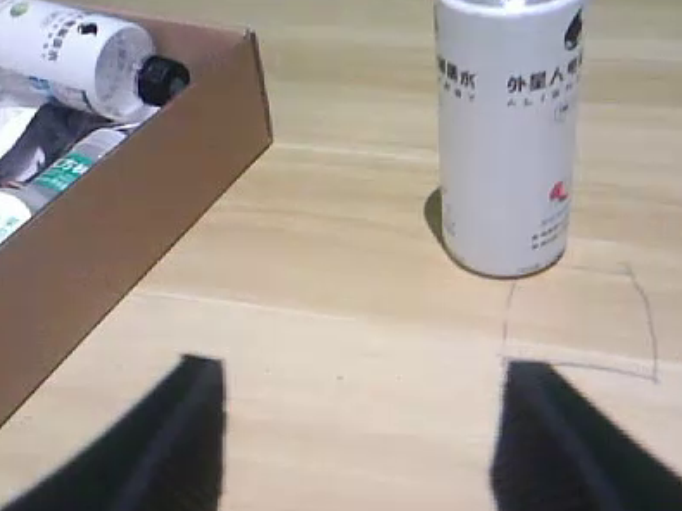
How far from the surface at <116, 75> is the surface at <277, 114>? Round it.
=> ~5 in
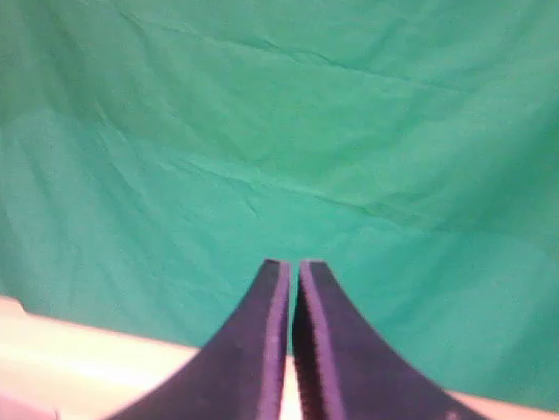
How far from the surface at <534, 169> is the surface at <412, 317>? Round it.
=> ~14 in
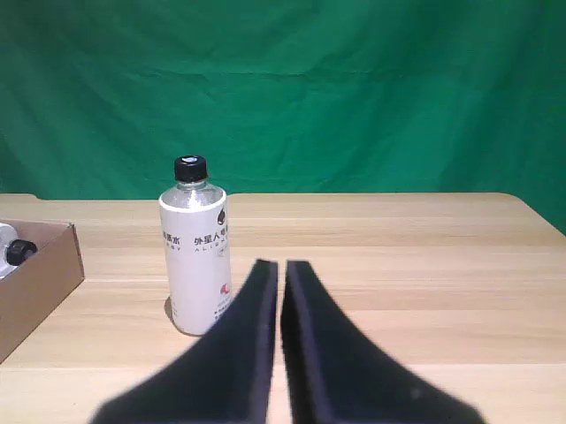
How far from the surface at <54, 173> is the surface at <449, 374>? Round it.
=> ~39 in
